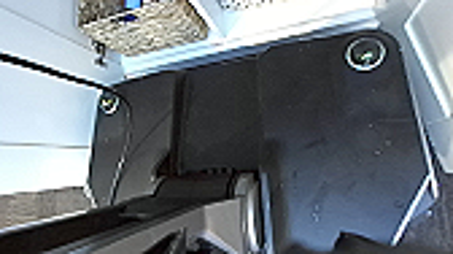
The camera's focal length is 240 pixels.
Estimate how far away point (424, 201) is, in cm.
32.3
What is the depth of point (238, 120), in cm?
47.2
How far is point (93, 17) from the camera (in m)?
0.661
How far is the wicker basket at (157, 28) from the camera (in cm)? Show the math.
True size ~ 32.9 cm
Opposite edges: (82, 28), (206, 28)
Size in pixels = 206 - 82 = 124 px
Distance = focal length * true size / size in pixels = 240 * 32.9 / 124 = 63.7 cm
